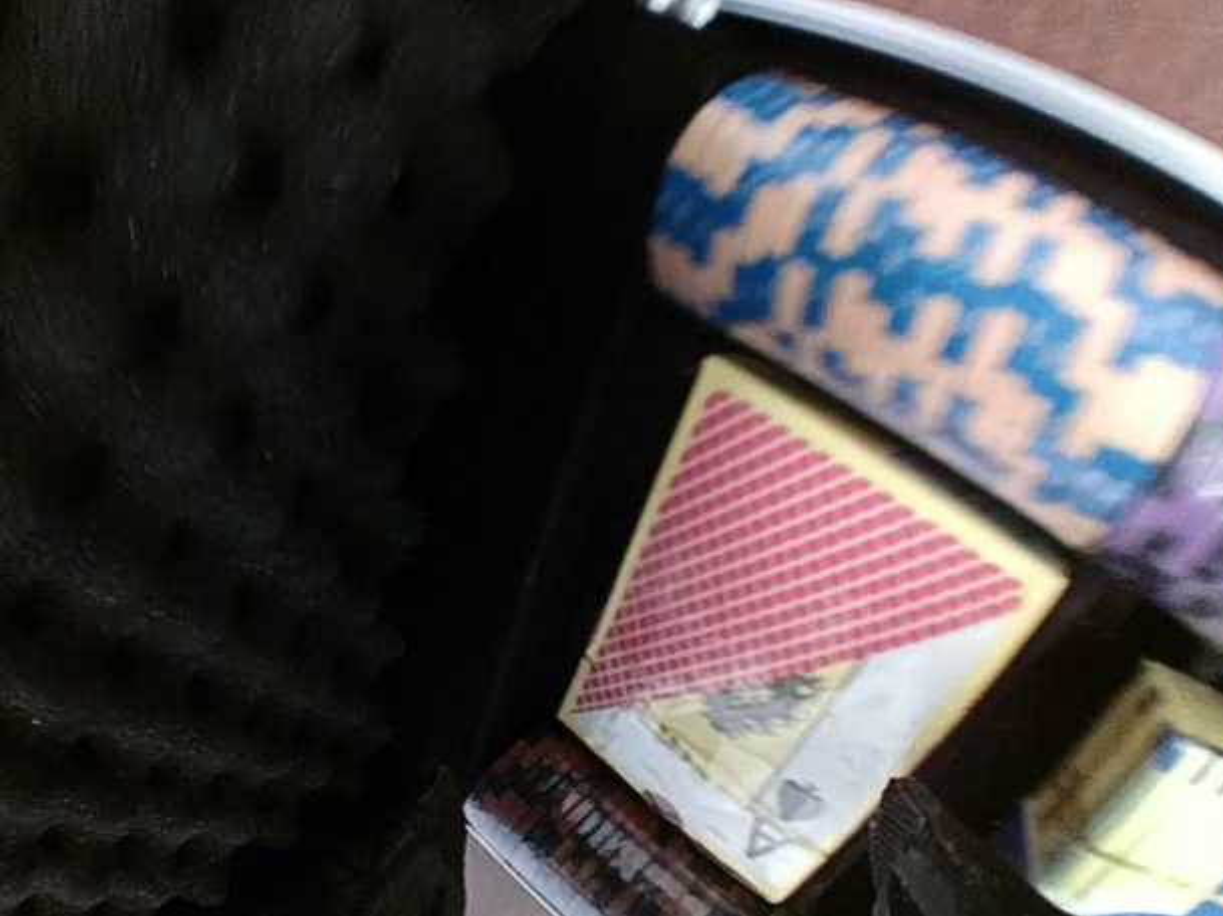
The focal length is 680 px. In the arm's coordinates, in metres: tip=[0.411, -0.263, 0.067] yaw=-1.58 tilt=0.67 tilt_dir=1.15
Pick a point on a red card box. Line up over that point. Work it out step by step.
Red card box: pixel (804, 609)
Where the gripper would land: (755, 742)
Offset right in the image ≈ 0.008 m
Offset up in the image ≈ 0.028 m
Image right, in the arm's axes = (cos(yaw), sin(yaw)) = (cos(-1.58), sin(-1.58)) = (-0.009, -1.000)
Image up, in the arm's axes = (-sin(yaw), cos(yaw)) = (1.000, -0.009)
Move = offset right × image right + offset up × image up = 0.008 × (-0.009, -1.000) + 0.028 × (1.000, -0.009) = (0.028, -0.008) m
Goal = tip + move = (0.411, -0.263) + (0.028, -0.008) = (0.439, -0.271) m
Length of the move = √(0.028² + (-0.008)²) = 0.029 m
Lined up before moving (within 0.02 m)? 0.029 ≥ 0.02, so no
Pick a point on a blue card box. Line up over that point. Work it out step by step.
Blue card box: pixel (1165, 790)
Where the gripper would land: (755, 742)
Offset right in the image ≈ 0.067 m
Offset up in the image ≈ 0.018 m, ignoring height (the point only appears below the landing spot because of the viewpoint)
Image right, in the arm's axes = (cos(yaw), sin(yaw)) = (cos(-1.58), sin(-1.58)) = (-0.009, -1.000)
Image up, in the arm's axes = (-sin(yaw), cos(yaw)) = (1.000, -0.009)
Move = offset right × image right + offset up × image up = 0.067 × (-0.009, -1.000) + 0.018 × (1.000, -0.009) = (0.017, -0.067) m
Goal = tip + move = (0.411, -0.263) + (0.017, -0.067) = (0.428, -0.330) m
Length of the move = √(0.017² + (-0.067)²) = 0.069 m
Lined up before moving (within 0.02 m)? 0.069 ≥ 0.02, so no
